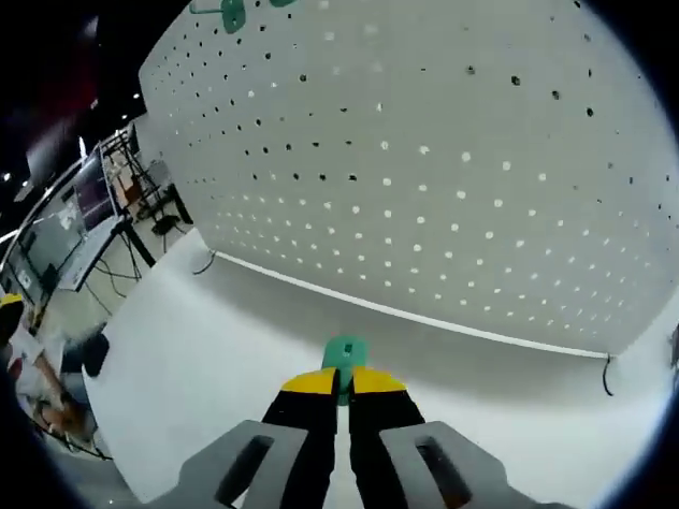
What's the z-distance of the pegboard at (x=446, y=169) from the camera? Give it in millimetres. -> about 120 mm
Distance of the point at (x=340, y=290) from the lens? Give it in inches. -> about 10.3 in
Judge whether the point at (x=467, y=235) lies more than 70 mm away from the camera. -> yes
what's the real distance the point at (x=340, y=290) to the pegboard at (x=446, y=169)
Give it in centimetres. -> about 18.2 cm
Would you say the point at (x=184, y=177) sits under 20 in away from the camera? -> yes
